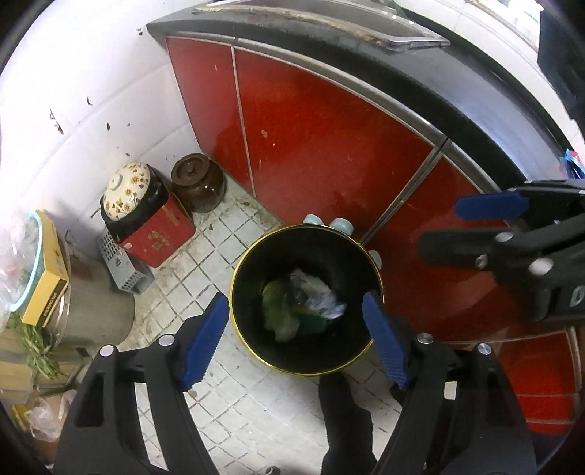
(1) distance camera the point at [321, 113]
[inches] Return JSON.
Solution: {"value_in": 11.7}
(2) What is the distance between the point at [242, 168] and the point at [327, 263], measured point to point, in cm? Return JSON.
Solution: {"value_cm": 43.3}
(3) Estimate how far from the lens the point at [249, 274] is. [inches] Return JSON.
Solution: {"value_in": 15.6}
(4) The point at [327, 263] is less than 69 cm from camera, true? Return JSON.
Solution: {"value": true}
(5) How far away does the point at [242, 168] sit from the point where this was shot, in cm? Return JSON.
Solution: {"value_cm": 70.3}
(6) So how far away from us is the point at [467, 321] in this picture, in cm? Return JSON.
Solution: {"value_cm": 35.6}
